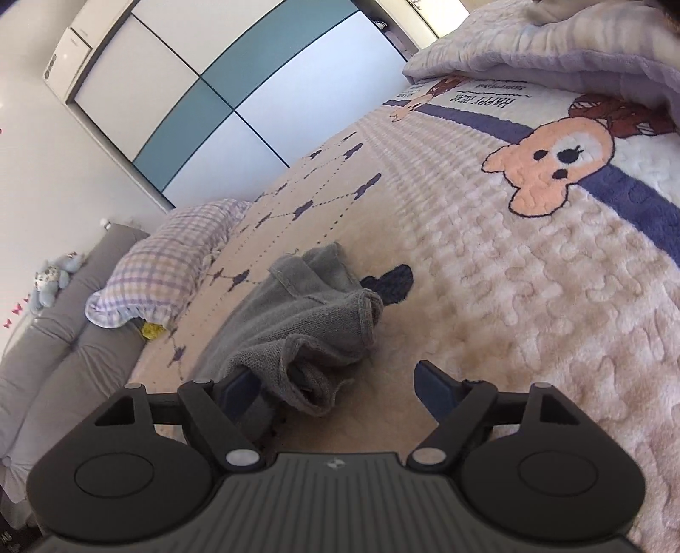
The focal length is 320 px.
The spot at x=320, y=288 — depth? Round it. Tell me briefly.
Depth: 23 centimeters.
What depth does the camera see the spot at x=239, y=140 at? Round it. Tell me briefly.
Approximately 156 centimeters.
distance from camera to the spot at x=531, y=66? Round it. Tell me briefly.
Its depth is about 24 centimeters.
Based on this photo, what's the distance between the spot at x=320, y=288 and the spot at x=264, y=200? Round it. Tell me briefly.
98 centimeters or so.
